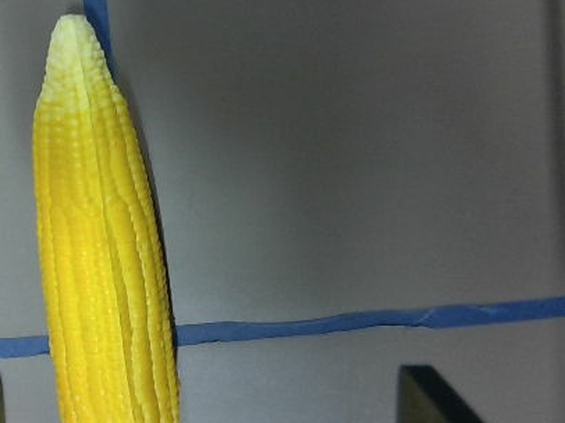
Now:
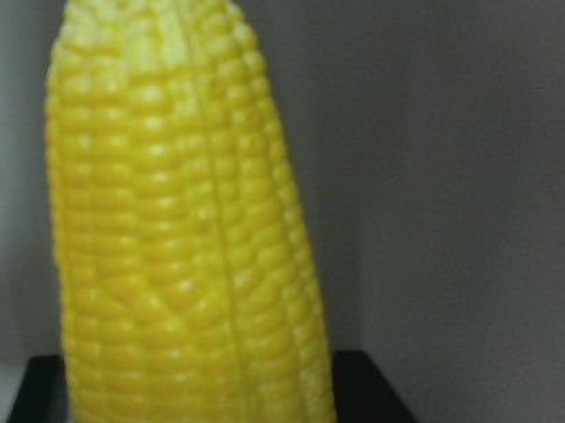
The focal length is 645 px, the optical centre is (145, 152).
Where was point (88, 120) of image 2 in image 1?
[48, 131]
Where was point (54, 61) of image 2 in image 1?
[37, 107]
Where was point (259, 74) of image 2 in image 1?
[123, 115]
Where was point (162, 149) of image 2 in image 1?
[77, 144]
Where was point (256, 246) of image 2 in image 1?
[116, 186]
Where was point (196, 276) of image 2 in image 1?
[90, 195]
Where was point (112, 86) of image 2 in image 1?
[58, 118]
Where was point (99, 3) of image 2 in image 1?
[55, 84]
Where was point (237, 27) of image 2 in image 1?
[114, 95]
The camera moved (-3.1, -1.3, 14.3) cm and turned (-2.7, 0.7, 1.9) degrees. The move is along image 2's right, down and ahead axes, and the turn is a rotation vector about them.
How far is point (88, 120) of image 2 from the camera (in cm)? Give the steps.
Match in image 1: (48, 131)
Lens distortion: small
Corrected for the turn = (48, 131) rotated by (2.7, -0.7, -1.9) degrees = (39, 104)
Parallax in x = 39 - 88 = -49 px
Pixels from centre = 39 - 145 = -106 px
Depth = (focal length * move right - pixels from centre * move ahead) / parallax = (645 * (-3.1) - (-106) * 14.3) / (-49) = (-1999.5 - (-1515.8)) / (-49) = -483.7 / (-49) = 9.9 cm
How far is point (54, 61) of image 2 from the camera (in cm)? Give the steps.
Match in image 1: (37, 107)
Lens distortion: small
Corrected for the turn = (37, 107) rotated by (2.7, -0.7, -1.9) degrees = (26, 80)
Parallax in x = 26 - 54 = -28 px
Pixels from centre = 26 - 145 = -119 px
Depth = (focal length * move right - pixels from centre * move ahead) / parallax = (645 * (-3.1) - (-119) * 14.3) / (-28) = (-1999.5 - (-1701.7)) / (-28) = -297.8 / (-28) = 10.6 cm
